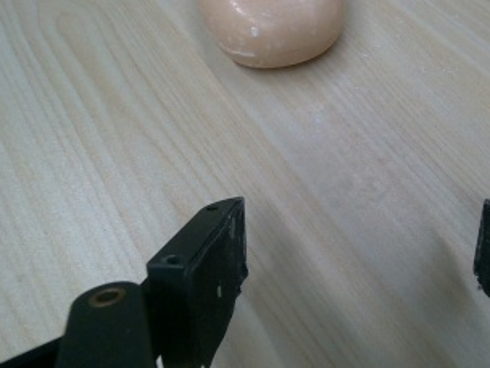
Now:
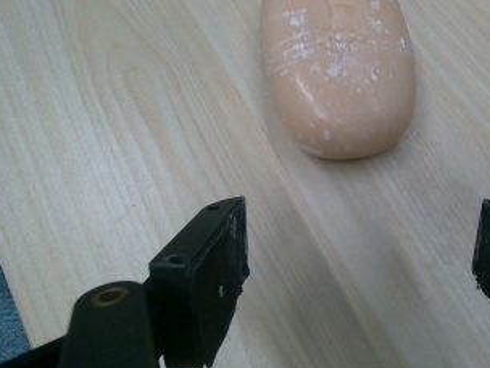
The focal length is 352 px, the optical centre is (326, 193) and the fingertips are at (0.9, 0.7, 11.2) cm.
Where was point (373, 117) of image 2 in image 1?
[298, 7]
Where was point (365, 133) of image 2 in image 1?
[293, 25]
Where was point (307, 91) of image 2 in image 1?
out of view
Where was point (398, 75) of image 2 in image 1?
out of view
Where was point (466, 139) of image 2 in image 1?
[408, 41]
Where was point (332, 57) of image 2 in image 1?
out of view
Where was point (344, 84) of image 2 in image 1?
out of view
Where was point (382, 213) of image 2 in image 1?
[327, 116]
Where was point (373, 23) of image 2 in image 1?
out of view
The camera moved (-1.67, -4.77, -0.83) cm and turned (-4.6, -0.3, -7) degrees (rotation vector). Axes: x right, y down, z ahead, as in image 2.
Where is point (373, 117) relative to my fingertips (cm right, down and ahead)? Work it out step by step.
Same point in image 1: (298, 7)
Lens distortion: small
Corrected for the turn = (298, 7) rotated by (4.6, 0.3, 7) degrees = (324, -33)
Parallax in y = -33 - 117 = -150 px
Pixels from centre = -33 - 193 = -226 px
Depth = (focal length · move down - pixels from centre · move ahead) / parallax = (352 · (-4.77) - (-226) · (-0.83)) / (-150) = (-1679.04 - 187.58) / (-150) = -1866.62 / (-150) = 12.4 cm
Right of the camera = (x - centre x) · depth / focal length = (373 - 326) · 12.4 / 352 = 1.7 cm
Down from the camera = (y - centre y) · depth / focal length = (117 - 193) · 12.4 / 352 = -2.7 cm
From the fingertips = (right, down, depth) - fingertips = (1.7, -2.7, 12.4) - (0.9, 0.7, 11.2) = (0.8, -3.4, 1.2) cm
Would closing now pinch that exact spot? no
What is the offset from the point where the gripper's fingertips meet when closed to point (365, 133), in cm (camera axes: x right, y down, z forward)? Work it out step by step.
Same point in image 1: (293, 25)
Lens distortion: small
Corrected for the turn = (293, 25) rotated by (4.6, 0.3, 7) degrees = (317, -14)
Parallax in y = -14 - 133 = -147 px
Pixels from centre = -14 - 193 = -207 px
Depth = (focal length · move down - pixels from centre · move ahead) / parallax = (352 · (-4.77) - (-207) · (-0.83)) / (-147) = (-1679.04 - 171.81) / (-147) = -1850.85 / (-147) = 12.6 cm
Right of the camera = (x - centre x) · depth / focal length = (365 - 326) · 12.6 / 352 = 1.4 cm
Down from the camera = (y - centre y) · depth / focal length = (133 - 193) · 12.6 / 352 = -2.1 cm
From the fingertips = (right, down, depth) - fingertips = (1.4, -2.1, 12.6) - (0.9, 0.7, 11.2) = (0.5, -2.8, 1.4) cm
Would closing now pinch that exact spot? no
